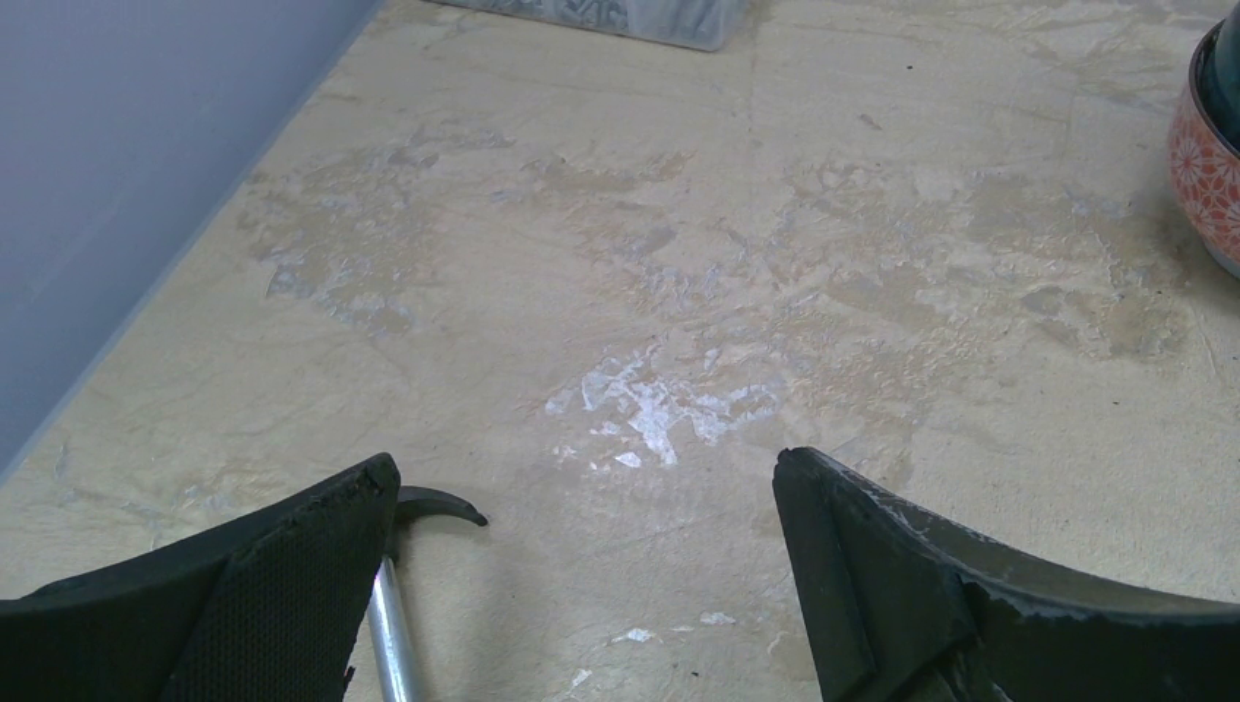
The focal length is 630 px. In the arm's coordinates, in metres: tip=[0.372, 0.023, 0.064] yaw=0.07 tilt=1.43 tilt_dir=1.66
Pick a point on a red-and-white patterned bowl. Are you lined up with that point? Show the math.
Red-and-white patterned bowl: at (1202, 160)
Spot straight below the gripper: (621, 533)
Error right in the image ≈ 0.179 m
Error up in the image ≈ 0.090 m
Image right, in the arm's axes = (cos(yaw), sin(yaw)) = (cos(0.07), sin(0.07)) = (0.998, 0.070)
Image up, in the arm's axes = (-sin(yaw), cos(yaw)) = (-0.070, 0.998)
Move = error right × image right + error up × image up = 0.179 × (0.998, 0.070) + 0.090 × (-0.070, 0.998) = (0.172, 0.102) m
Goal = tip + move = (0.372, 0.023) + (0.172, 0.102) = (0.544, 0.125) m
Distance to move = √(0.172² + 0.102²) = 0.200 m
Lined up (within 0.02 m)? 0.200 ≥ 0.02, so no
